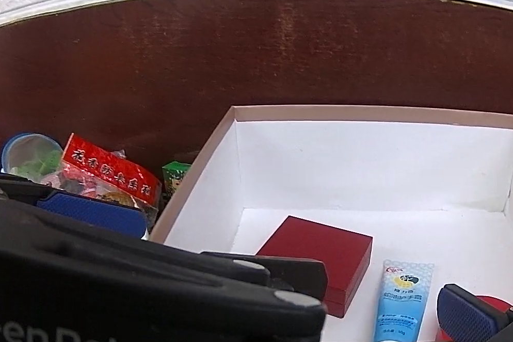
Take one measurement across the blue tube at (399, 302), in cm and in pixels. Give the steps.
Physical size ≈ 3.5 cm
Edge pixels: (378, 300), (424, 306)
Size in pixels = √((424 - 378)² + (306 - 300)²) = 46 px
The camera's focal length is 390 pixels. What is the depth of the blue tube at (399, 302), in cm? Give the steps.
Depth = focal length × physical size / size in pixels = 390 × 3.5 / 46 = 29.7 cm
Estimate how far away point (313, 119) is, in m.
0.358
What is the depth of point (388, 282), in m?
0.309
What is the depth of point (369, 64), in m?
0.345
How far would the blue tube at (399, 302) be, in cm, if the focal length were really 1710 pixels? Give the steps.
Depth = focal length × physical size / size in pixels = 1710 × 3.5 / 46 = 130.1 cm
